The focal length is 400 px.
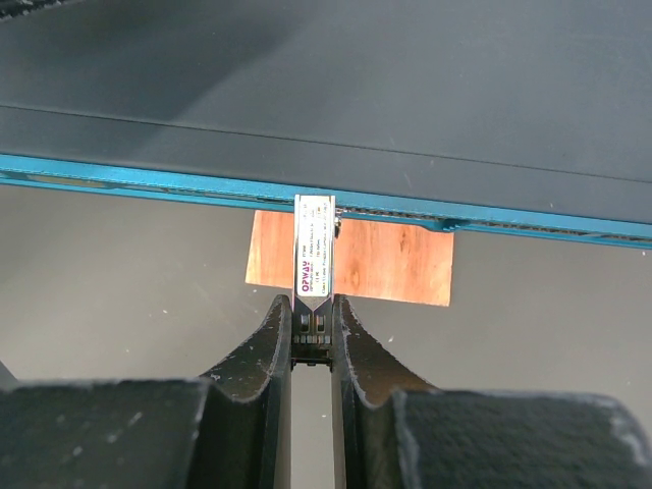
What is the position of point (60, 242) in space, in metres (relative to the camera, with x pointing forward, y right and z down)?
(0.403, -0.271, -0.005)

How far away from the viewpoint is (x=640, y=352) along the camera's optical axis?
0.470 metres

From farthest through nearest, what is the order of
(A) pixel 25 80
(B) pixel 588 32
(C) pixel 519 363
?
(C) pixel 519 363 > (B) pixel 588 32 > (A) pixel 25 80

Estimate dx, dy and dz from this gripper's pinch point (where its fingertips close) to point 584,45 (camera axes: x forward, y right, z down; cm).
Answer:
(0.0, 10.1, -9.7)

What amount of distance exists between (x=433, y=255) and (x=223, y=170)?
1.144 ft

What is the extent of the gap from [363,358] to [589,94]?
0.442 feet

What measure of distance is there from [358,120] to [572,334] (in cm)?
44.8

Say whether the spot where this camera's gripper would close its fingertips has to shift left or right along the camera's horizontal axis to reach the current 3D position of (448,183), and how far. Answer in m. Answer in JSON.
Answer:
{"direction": "right", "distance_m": 0.047}

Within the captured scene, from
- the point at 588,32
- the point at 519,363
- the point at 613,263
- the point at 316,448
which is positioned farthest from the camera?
the point at 613,263

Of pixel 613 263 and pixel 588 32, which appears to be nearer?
pixel 588 32

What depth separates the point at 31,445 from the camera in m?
0.031

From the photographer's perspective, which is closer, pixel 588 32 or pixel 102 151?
pixel 102 151

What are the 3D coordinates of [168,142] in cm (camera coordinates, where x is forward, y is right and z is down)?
(13.1, -5.2, -3.5)

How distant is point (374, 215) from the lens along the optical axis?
169 millimetres

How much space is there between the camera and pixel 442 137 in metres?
0.141

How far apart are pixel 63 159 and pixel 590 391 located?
1.787 ft

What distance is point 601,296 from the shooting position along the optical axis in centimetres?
47.2

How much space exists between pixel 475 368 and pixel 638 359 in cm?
20.7

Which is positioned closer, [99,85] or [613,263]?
[99,85]

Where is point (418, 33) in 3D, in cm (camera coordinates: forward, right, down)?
(14.3, 3.3, -7.7)

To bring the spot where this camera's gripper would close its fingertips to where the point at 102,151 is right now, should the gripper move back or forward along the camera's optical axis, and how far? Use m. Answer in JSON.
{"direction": "back", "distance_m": 0.021}

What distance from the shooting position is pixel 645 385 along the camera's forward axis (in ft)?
1.529

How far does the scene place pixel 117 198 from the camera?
1.363 feet

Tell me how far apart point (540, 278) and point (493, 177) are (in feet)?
1.246

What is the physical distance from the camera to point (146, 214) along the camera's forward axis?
417mm

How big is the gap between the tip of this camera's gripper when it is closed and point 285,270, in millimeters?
275

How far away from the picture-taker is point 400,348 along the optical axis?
1.421 feet
